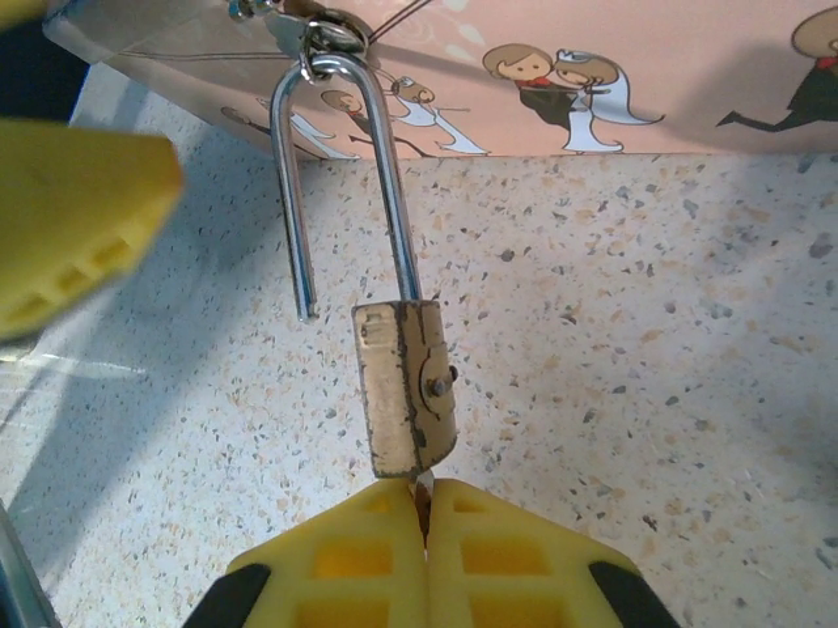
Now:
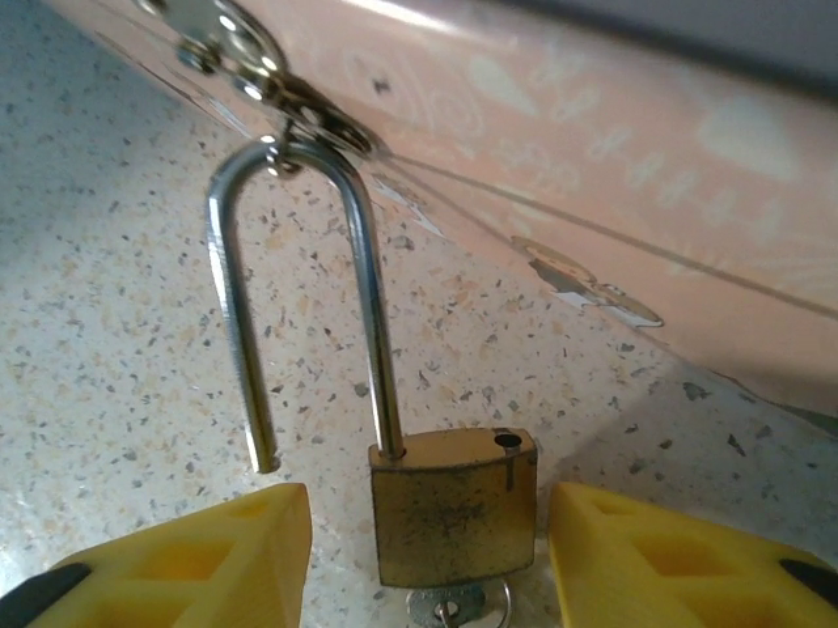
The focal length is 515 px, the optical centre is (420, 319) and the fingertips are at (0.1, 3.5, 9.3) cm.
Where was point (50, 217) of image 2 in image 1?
[237, 279]
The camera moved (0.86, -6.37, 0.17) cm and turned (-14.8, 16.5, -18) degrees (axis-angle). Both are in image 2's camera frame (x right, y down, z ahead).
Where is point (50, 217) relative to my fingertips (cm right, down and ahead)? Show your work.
Same point in image 1: (237, 279)
Lens distortion: small
Corrected for the turn = (237, 279) rotated by (14.8, -16.5, 18) degrees = (76, 24)
Parallax in y = 24 - 217 = -193 px
Pixels from centre = 24 - 319 = -295 px
Depth = (focal length * move down - pixels from centre * move ahead) / parallax = (515 * (-6.37) - (-295) * 0.17) / (-193) = (-3280.55 - (-50.15)) / (-193) = -3230.4 / (-193) = 16.7 cm
Right of the camera: about -12.2 cm
Down from the camera: about -3.3 cm
Offset = (right, down, depth) - fingertips = (-12.2, -3.3, 16.7) - (0.1, 3.5, 9.3) = (-12.3, -6.8, 7.4) cm
Between the fingers? no
